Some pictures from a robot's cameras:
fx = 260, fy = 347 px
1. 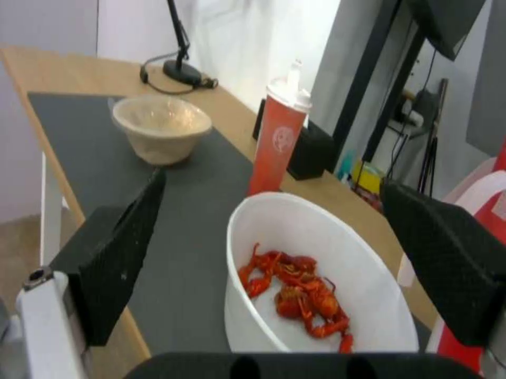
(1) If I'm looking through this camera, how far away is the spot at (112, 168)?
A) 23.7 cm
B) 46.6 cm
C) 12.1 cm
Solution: B
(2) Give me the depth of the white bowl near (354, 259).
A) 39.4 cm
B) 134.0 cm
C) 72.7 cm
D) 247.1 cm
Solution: A
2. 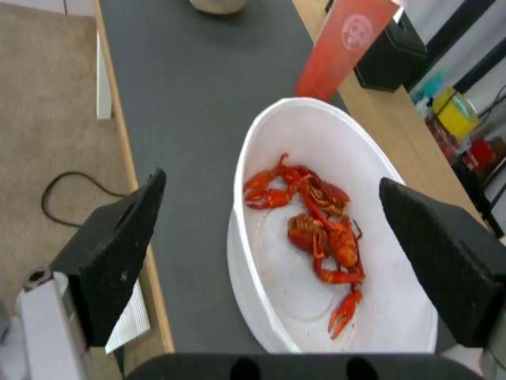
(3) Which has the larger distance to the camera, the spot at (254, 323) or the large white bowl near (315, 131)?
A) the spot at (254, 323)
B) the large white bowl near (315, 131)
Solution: B
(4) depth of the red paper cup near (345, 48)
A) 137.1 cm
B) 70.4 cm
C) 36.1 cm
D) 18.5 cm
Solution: C
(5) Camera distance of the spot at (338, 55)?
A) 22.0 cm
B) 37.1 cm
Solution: B
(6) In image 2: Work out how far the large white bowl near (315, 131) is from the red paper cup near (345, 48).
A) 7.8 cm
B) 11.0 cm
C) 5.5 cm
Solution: B
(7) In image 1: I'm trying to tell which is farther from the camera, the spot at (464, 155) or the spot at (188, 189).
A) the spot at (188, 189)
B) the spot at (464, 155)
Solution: B
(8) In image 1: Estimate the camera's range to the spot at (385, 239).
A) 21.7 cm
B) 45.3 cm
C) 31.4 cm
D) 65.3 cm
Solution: D
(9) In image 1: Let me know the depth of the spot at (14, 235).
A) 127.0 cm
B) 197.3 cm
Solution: A
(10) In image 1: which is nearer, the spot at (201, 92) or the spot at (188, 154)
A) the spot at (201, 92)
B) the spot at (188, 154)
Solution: B
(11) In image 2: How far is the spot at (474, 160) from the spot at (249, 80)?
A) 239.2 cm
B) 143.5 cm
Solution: A
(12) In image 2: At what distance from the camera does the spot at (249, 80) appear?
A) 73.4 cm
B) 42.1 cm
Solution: B
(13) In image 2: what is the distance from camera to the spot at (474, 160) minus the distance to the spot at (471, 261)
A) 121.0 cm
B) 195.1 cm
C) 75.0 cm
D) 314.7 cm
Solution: B
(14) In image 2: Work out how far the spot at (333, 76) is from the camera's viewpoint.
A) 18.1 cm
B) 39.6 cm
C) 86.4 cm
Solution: B
